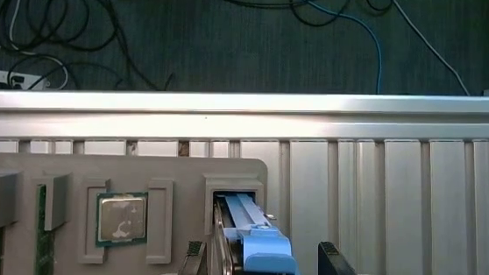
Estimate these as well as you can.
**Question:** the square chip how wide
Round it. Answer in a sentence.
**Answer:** Edge to edge, the square chip spans 0.03 meters.

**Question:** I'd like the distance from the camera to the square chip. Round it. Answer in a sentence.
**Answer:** The distance from the camera to the square chip comes out to 0.25 meters.

